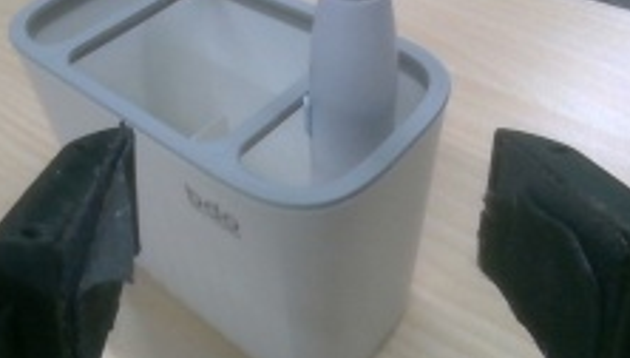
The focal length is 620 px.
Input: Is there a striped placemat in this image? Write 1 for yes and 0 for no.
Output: 0
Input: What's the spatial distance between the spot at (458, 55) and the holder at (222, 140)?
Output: 24 cm
